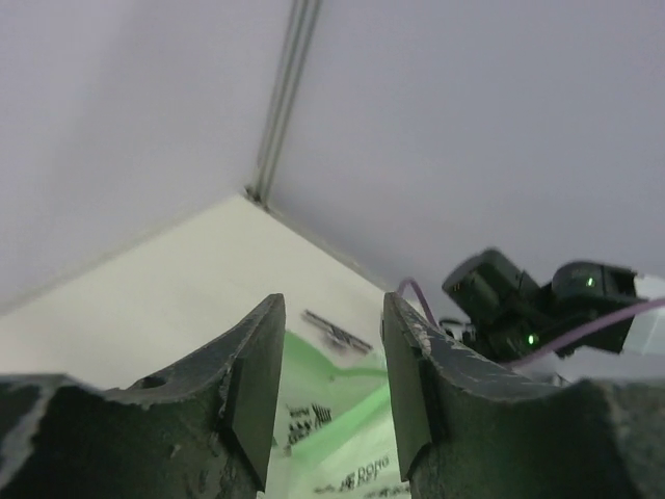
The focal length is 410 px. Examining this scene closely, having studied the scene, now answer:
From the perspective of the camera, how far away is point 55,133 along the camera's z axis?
0.460 metres

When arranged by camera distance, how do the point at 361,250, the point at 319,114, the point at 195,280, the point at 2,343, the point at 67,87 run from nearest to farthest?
the point at 67,87
the point at 2,343
the point at 195,280
the point at 319,114
the point at 361,250

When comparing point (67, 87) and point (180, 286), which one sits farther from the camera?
point (180, 286)

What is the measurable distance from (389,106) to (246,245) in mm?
365

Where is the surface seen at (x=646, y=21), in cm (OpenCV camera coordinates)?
(39.2, -28.9, 51.1)

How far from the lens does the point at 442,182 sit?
730 mm

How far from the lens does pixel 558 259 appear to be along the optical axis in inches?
27.33

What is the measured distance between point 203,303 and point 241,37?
421 mm

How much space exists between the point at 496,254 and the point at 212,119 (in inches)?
20.17

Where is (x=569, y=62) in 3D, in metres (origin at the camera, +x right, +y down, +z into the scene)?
(0.326, -0.262, 0.565)

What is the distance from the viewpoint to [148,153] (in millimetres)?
599

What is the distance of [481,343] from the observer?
41.4 centimetres

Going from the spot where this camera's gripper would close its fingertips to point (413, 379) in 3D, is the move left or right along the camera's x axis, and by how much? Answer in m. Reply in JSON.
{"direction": "right", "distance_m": 0.021}

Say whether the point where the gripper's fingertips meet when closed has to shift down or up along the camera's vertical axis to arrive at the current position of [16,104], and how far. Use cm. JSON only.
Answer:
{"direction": "up", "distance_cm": 16.6}

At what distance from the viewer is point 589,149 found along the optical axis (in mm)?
599

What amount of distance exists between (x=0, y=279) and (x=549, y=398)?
644 millimetres

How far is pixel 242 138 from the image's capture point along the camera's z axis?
789 millimetres

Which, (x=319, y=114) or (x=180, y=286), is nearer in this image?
(x=180, y=286)

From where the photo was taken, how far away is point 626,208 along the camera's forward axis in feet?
2.004

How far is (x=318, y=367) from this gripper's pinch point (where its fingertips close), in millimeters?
197

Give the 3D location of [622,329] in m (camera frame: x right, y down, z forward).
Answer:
(0.246, 0.069, 0.347)

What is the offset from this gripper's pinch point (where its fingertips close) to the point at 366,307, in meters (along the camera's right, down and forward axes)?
(0.054, 0.090, 0.610)

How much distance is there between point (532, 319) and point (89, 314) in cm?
56.4

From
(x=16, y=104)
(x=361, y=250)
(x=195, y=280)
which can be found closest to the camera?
(x=16, y=104)

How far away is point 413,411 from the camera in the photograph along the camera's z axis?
3.95 inches

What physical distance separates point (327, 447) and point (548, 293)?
261 millimetres

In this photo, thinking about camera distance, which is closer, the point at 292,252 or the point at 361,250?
the point at 292,252
